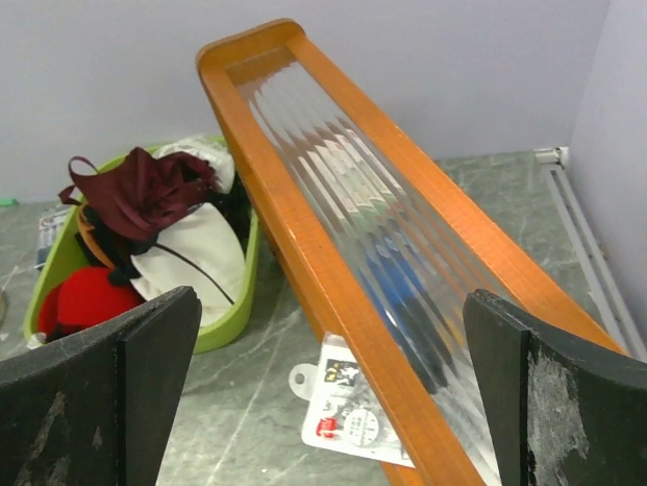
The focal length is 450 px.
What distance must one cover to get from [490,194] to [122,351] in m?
0.638

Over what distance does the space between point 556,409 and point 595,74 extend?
65.3 cm

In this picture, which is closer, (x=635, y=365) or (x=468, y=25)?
(x=635, y=365)

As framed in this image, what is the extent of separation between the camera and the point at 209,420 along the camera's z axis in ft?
1.681

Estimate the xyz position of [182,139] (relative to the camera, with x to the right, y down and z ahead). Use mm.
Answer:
(-221, -164, 725)

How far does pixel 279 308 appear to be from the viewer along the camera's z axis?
59.1cm

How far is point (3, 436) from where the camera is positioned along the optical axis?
0.068 m

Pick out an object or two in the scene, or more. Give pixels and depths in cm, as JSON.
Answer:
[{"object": "wooden rack", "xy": [333, 308], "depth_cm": 23.4}]

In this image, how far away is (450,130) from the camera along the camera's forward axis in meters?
0.690

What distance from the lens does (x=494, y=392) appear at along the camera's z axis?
0.383 ft

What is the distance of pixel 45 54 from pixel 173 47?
7.01 inches

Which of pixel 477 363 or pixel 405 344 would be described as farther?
pixel 405 344

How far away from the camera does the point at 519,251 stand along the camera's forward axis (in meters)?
0.239

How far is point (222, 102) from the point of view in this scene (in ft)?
1.223

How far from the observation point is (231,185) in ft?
2.202

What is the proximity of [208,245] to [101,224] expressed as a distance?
13.0 cm

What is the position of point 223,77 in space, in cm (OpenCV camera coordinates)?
(-8.8, -14.6, 40.3)

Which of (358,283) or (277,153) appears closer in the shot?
(358,283)
